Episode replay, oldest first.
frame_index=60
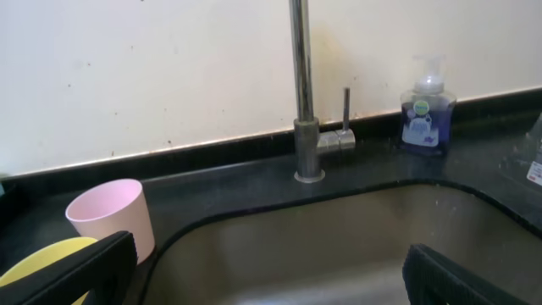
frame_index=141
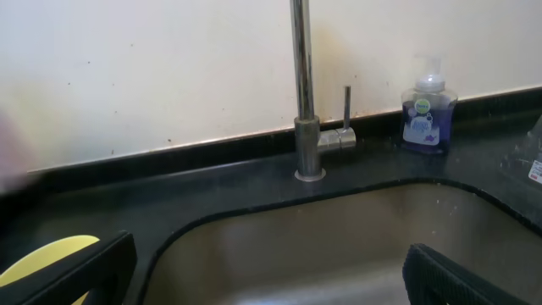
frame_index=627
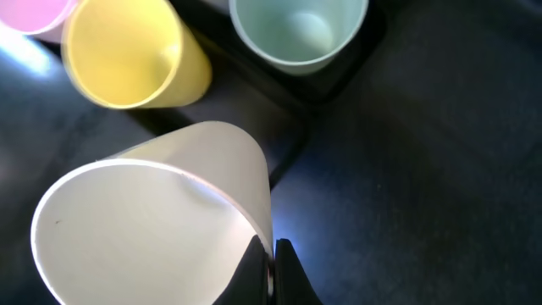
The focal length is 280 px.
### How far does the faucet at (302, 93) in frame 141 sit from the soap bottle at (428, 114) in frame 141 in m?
0.225 metres

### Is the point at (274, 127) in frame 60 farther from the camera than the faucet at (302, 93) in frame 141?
yes

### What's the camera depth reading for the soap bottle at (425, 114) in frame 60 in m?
0.461 metres

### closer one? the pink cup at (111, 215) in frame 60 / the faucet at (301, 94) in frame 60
the pink cup

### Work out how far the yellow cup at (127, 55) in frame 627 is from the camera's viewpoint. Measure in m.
0.204 metres

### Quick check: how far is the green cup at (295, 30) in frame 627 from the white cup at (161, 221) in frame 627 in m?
0.185 metres

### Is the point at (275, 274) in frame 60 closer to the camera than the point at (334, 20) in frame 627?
no

